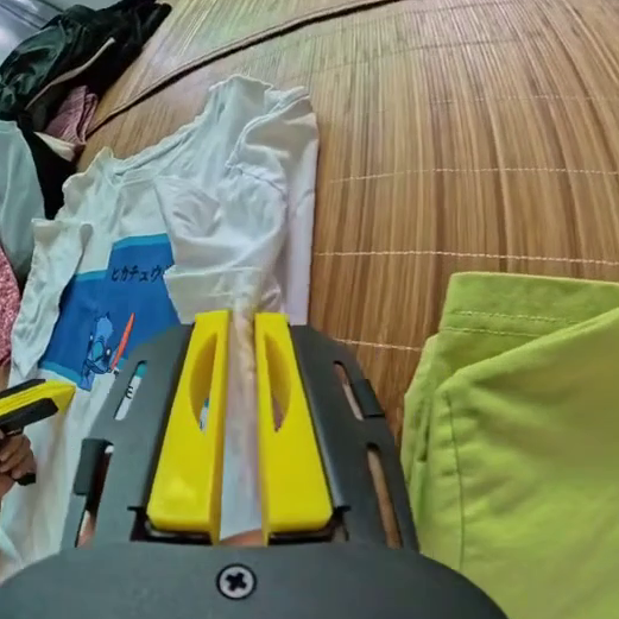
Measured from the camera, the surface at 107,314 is 312 millimetres away.
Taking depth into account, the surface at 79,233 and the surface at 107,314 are 191 millimetres apart.
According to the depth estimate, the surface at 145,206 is 331 millimetres from the camera.
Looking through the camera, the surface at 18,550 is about 295 millimetres away.
